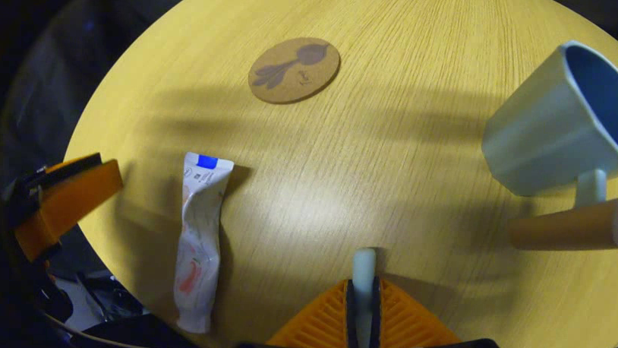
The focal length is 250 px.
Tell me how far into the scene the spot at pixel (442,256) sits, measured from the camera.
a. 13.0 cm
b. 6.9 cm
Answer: a
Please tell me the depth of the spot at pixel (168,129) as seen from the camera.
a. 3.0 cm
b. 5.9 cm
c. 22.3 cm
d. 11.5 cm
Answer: c
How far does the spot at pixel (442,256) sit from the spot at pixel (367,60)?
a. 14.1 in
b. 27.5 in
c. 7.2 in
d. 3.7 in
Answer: c
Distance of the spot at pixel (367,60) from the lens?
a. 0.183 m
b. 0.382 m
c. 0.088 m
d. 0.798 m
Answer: a
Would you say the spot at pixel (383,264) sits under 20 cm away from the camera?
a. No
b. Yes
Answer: b
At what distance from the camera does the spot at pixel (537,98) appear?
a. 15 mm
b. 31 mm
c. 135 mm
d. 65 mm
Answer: d
